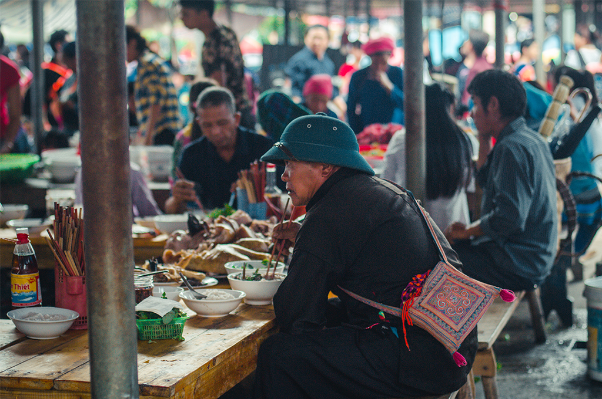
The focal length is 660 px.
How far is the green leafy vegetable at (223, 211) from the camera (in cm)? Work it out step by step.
Endpoints: (208, 217), (232, 207)
Actual span ≈ 13.7 cm
Span in the image = sqrt((232 - 208)^2 + (217 - 207)^2) = 26 px
Distance from the camera = focal length * actual span / span in the image = 660 * 13.7 / 26 = 347.8 cm
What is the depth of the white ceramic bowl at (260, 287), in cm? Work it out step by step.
Endpoints: (227, 276), (284, 278)
Actual span ≈ 22.4 cm
Span in the image = sqrt((284 - 227)^2 + (278 - 276)^2) = 57 px
Distance from the camera = focal length * actual span / span in the image = 660 * 22.4 / 57 = 259.4 cm
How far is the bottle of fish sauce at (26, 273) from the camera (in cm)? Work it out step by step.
Endpoints: (20, 227), (27, 307)
Actual span ≈ 28.0 cm
Span in the image = sqrt((27 - 20)^2 + (307 - 227)^2) = 80 px
Distance from the camera = focal length * actual span / span in the image = 660 * 28.0 / 80 = 231.0 cm
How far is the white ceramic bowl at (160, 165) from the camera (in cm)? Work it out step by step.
Endpoints: (160, 145), (160, 181)
Actual span ≈ 31.0 cm
Span in the image = 181 - 145 = 36 px
Distance from the camera = focal length * actual span / span in the image = 660 * 31.0 / 36 = 568.3 cm
